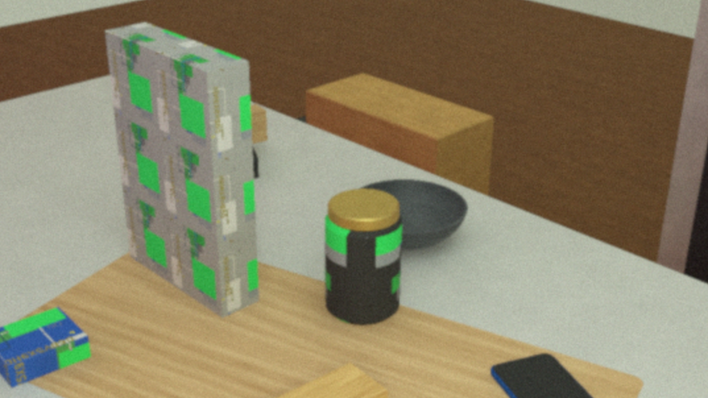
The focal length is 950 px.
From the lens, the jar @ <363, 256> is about 99.9 cm away.
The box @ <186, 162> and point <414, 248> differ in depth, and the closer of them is the box @ <186, 162>.
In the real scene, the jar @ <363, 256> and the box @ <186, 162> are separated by 21.1 cm, point to point.
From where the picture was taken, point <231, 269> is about 104.0 cm away.
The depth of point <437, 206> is 126.0 cm.
